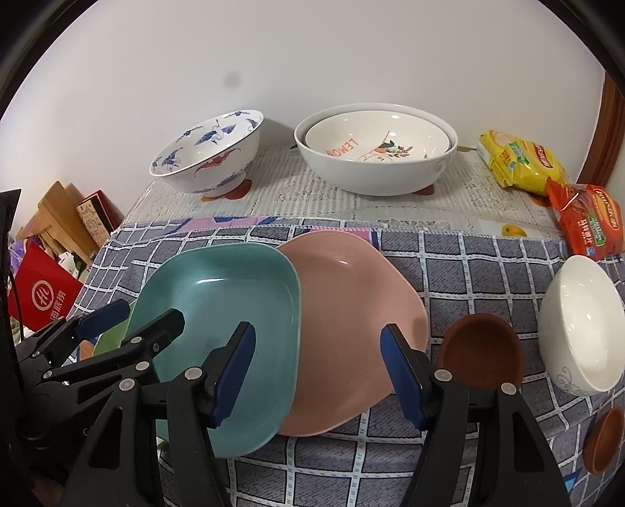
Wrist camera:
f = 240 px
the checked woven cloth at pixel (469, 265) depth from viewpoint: 190 mm
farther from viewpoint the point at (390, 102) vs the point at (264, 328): the point at (390, 102)
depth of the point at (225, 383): 69 mm
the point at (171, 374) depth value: 134 mm
